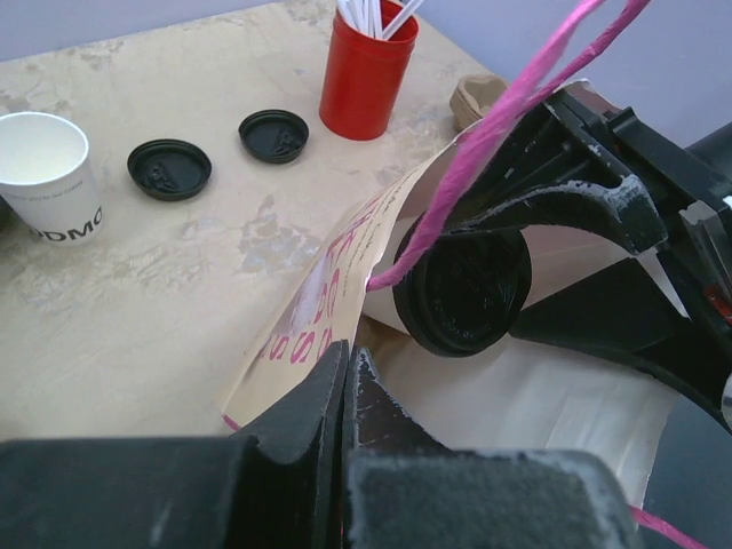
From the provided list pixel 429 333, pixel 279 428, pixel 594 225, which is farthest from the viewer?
pixel 429 333

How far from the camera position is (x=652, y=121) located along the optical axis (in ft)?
2.394

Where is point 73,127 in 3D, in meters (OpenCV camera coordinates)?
(-0.275, -0.138, 0.404)

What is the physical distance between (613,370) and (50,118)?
0.496m

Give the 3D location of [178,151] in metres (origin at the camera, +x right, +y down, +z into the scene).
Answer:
(-0.241, -0.157, 0.550)

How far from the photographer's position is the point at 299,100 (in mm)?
666

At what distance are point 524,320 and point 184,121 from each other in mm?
530

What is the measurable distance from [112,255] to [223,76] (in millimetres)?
339

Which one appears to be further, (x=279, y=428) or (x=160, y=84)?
(x=160, y=84)

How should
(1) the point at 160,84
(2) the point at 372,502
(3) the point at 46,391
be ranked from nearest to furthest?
(2) the point at 372,502, (3) the point at 46,391, (1) the point at 160,84

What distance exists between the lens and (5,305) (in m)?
0.415

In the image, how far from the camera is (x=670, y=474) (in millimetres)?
475

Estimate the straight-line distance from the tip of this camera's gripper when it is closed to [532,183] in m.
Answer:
0.102

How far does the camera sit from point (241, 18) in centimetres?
74.2

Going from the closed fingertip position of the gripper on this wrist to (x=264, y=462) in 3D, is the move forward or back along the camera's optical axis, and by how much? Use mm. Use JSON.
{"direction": "back", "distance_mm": 108}

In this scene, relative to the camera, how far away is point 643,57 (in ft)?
2.279

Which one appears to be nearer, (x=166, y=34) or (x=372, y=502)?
(x=372, y=502)

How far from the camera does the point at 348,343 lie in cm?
13.8

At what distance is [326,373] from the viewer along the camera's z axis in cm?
11.0

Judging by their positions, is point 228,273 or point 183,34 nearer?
point 228,273

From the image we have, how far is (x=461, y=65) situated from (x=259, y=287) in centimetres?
60.1

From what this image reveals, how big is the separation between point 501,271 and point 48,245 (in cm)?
45.8

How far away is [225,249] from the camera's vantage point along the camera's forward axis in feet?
1.649

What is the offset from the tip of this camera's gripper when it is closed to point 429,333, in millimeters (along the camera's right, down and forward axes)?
(38, 5, 88)

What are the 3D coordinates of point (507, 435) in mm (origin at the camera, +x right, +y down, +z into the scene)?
(77, 90, 255)

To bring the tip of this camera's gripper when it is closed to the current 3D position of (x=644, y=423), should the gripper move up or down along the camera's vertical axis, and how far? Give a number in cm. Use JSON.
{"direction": "down", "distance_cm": 4.4}

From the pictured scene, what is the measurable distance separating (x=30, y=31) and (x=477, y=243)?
67.2 centimetres
